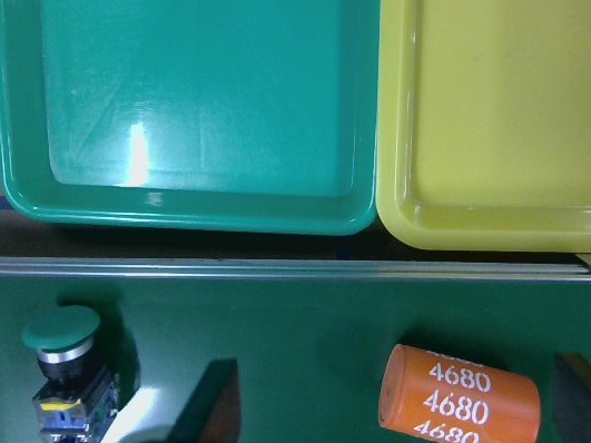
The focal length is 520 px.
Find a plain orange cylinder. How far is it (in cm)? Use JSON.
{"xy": [442, 399], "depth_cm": 28.3}
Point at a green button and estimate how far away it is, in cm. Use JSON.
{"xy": [58, 328], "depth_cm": 29.1}
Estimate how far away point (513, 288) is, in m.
0.302
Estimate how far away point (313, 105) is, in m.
0.348
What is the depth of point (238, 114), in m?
0.349
